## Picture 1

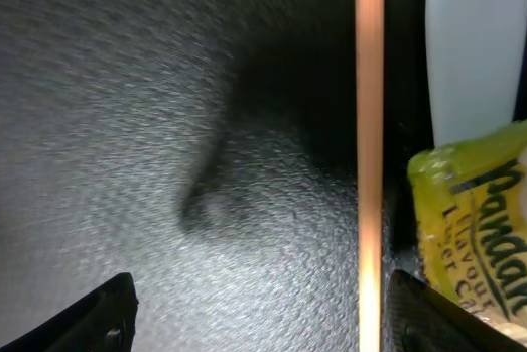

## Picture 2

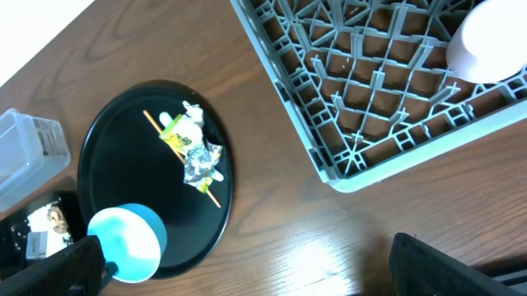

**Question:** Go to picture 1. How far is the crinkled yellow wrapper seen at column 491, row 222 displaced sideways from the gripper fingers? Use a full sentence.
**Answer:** For the fingers to line up with the crinkled yellow wrapper seen at column 491, row 222, the hand should shift 5.4 cm to the right.

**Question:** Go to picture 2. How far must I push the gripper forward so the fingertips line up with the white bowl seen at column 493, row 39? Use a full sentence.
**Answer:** The gripper's remaining advance to be level with the white bowl seen at column 493, row 39 is 20.5 cm.

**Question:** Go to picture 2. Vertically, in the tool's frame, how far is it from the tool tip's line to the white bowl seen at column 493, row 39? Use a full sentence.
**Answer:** In the eye-in-hand camera, the up/down gap between the gripper's aim and the white bowl seen at column 493, row 39 is 6.1 cm up.

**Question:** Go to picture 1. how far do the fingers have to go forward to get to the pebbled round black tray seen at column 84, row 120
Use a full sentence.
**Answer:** Projected onto the approach axis, the distance from the fingertips to the pebbled round black tray seen at column 84, row 120 comes to 3.5 cm.

